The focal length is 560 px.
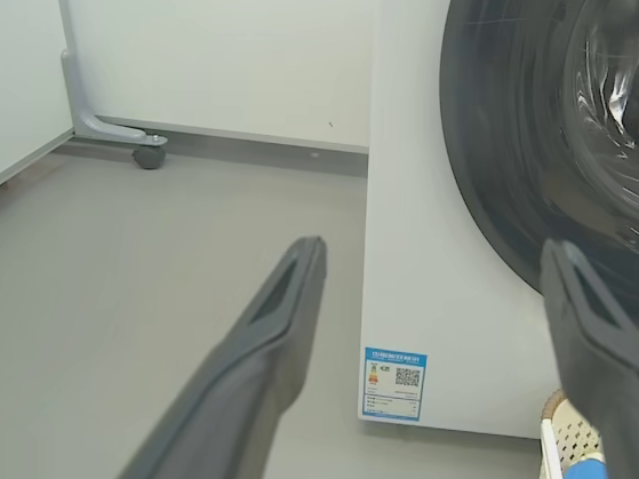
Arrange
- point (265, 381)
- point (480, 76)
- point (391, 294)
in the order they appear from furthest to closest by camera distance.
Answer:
point (391, 294)
point (480, 76)
point (265, 381)

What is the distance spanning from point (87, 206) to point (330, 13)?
21.14 inches

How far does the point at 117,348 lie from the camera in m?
0.780

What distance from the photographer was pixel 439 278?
512 millimetres

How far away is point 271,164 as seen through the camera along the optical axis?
118.2 centimetres

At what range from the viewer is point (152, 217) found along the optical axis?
1.027 m

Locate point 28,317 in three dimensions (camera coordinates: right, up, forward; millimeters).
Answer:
(-375, -98, 834)

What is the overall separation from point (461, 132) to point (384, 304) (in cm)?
20.1

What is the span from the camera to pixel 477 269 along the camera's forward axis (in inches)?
19.64

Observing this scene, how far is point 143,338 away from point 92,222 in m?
0.315

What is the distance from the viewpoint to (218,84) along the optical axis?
1077 mm

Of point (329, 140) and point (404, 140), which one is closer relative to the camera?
point (404, 140)

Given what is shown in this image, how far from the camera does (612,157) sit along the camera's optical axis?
44.7cm

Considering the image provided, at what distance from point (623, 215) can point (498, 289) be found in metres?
0.129

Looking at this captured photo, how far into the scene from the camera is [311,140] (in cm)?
110.0

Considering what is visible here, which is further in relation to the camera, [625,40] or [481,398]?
[481,398]

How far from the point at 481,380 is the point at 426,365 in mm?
58

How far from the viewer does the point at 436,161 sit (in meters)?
0.450

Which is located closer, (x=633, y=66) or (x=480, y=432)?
(x=633, y=66)

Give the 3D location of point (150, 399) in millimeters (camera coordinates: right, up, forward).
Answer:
(-186, -179, 710)

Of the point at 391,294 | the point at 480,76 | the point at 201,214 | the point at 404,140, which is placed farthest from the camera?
the point at 201,214

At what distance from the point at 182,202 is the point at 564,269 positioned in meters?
1.014

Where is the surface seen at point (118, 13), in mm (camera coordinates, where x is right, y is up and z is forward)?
(-353, 401, 1035)
